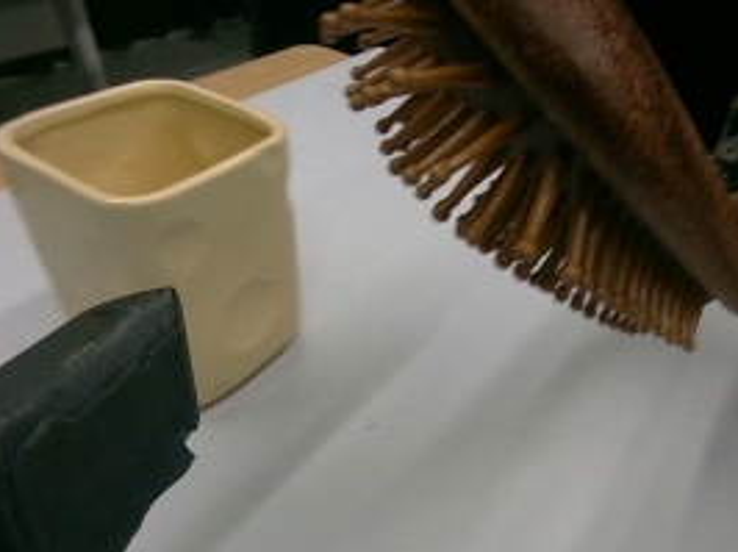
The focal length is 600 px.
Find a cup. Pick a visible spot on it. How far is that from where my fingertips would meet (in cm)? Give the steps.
Where the fingertips would meet: at (475, 306), depth ≈ 10.8 cm
Cup: at (145, 167), depth ≈ 26.5 cm
Forward = object depth − fingertip depth = 26.5 − 10.8 = 15.7 cm
Right of the fingertips ≈ -13.9 cm
Down from the fingertips ≈ -6.9 cm
Straight-line distance = √(forward² + right² + down²) = √(15.7² + (-13.9)² + (-6.9)²) = 22.1 cm
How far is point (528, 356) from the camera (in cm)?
31.3
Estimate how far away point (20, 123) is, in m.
0.216
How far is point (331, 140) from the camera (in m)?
0.462
